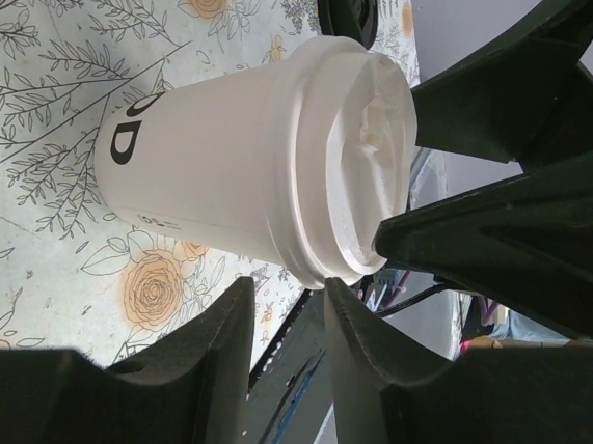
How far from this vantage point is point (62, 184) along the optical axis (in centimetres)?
18.5

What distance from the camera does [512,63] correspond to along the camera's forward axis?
7.22 inches

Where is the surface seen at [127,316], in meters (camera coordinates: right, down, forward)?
(-0.083, 0.046, 0.217)

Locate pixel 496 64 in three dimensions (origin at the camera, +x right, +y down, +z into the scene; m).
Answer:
(0.083, -0.065, 0.184)

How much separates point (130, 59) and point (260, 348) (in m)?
0.205

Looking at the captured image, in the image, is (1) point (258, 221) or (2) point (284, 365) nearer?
(1) point (258, 221)

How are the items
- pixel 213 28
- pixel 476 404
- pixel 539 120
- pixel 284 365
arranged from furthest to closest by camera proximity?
1. pixel 284 365
2. pixel 213 28
3. pixel 539 120
4. pixel 476 404

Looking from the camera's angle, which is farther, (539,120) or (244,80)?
(539,120)

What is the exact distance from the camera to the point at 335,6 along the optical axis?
0.355 metres

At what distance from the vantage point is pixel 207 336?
3.60 inches

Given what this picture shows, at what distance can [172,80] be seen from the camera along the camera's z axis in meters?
0.231

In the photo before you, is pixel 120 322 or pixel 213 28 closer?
pixel 120 322

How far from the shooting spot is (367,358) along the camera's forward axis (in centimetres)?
7.9

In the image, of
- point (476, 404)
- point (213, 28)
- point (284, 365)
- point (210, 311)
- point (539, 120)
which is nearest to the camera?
point (476, 404)

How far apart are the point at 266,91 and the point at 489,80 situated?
4.17 inches

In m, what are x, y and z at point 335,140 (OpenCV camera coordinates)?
(0.012, -0.024, 0.134)

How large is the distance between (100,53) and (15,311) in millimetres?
114

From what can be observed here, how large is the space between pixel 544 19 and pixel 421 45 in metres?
0.505

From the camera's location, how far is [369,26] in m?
0.396

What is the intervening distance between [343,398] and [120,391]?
0.068 meters

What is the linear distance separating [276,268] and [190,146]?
0.617 feet

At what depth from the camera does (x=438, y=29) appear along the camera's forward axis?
622mm

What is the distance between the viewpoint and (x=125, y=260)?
0.213 m
